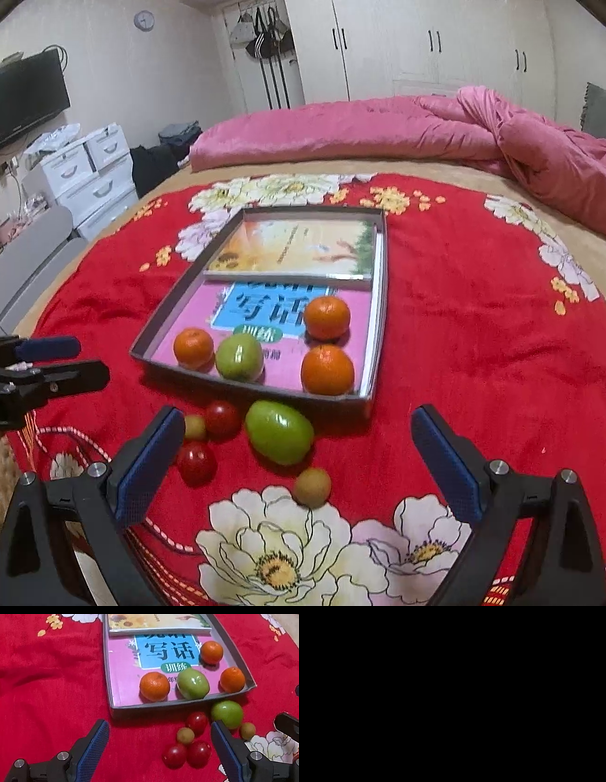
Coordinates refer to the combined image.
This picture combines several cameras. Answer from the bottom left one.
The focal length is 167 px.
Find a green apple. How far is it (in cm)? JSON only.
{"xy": [193, 683], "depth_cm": 21.3}
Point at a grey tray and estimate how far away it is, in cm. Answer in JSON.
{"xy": [229, 644], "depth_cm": 29.9}
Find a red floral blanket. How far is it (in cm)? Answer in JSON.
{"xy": [29, 682], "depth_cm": 20.1}
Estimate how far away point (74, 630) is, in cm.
25.6
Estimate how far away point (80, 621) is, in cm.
26.9
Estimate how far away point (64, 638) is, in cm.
24.0
